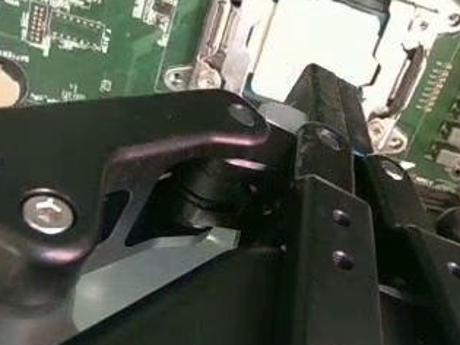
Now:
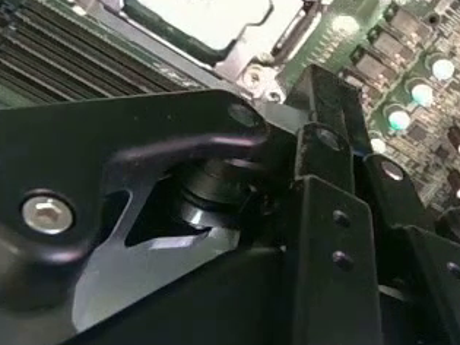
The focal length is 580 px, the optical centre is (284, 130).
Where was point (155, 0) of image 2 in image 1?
[272, 89]
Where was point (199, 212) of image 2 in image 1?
moved
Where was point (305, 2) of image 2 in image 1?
[408, 51]
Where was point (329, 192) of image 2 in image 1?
on the gripper
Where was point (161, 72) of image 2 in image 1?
hidden
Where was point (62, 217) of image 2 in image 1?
on the gripper
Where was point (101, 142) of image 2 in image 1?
on the gripper
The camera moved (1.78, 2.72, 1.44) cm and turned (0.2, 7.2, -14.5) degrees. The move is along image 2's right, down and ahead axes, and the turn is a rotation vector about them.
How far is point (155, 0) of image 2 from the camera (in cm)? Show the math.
Same point in image 1: (272, 89)
Lens distortion: small
With the camera's turn undone = (272, 89) rotated by (-0.2, -7.2, 14.5) degrees = (210, 80)
Disparity in y = 80 - 0 = 80 px
Pixels from centre = 80 - 130 = -50 px
Depth = (focal length · move down - pixels from centre · move ahead) / disparity = (580 · 2.72 - (-50) · 1.44) / 80 = (1577.6 - (-72)) / 80 = 1649.6 / 80 = 20.6 cm
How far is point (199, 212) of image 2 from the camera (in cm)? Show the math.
Same point in image 1: it moved, so can't triangulate
Depth ≈ 10.9 cm
